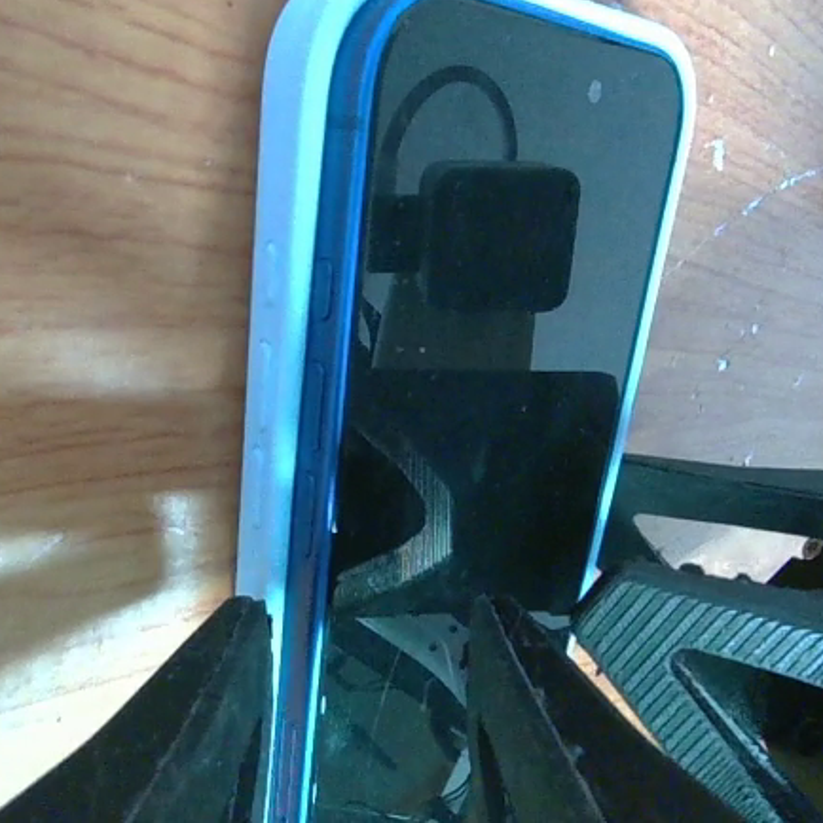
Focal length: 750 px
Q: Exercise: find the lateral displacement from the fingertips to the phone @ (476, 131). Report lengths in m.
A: right 0.013
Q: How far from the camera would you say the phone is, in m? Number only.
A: 0.093
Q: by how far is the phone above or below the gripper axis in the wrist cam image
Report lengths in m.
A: up 0.060
